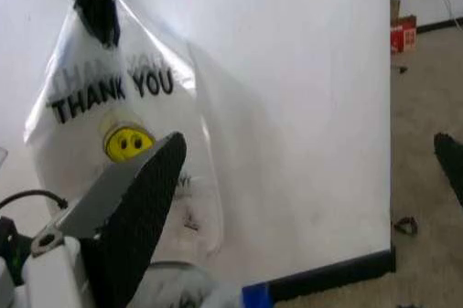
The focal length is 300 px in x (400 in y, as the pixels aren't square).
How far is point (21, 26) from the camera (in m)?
0.497
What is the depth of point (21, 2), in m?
0.487
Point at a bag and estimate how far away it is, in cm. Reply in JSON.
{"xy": [118, 90], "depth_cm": 52.5}
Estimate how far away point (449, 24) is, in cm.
280.7
